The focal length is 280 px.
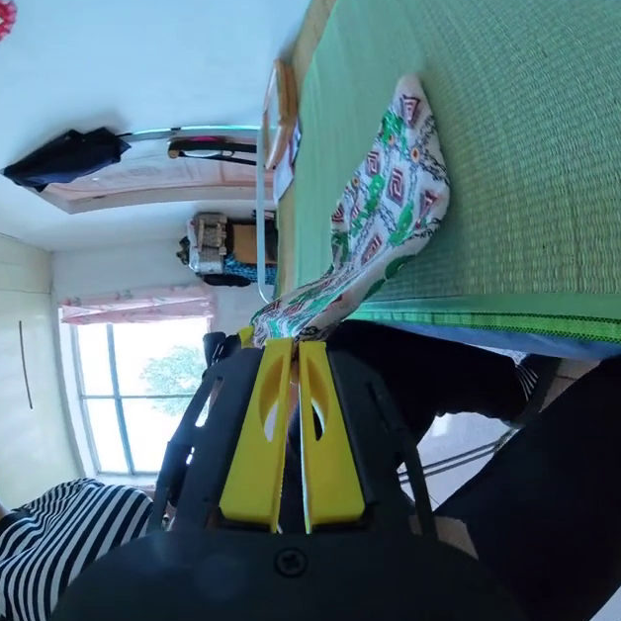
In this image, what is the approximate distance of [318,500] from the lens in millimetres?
57

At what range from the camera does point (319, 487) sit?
0.060 meters

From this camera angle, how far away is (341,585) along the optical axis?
0.113 feet

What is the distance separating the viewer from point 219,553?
0.038 meters

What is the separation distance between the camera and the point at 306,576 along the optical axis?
3.6 centimetres

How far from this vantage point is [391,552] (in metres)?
0.040

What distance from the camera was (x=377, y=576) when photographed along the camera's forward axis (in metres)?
0.036

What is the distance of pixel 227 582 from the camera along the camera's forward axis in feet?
0.109

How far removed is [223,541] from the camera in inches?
1.60
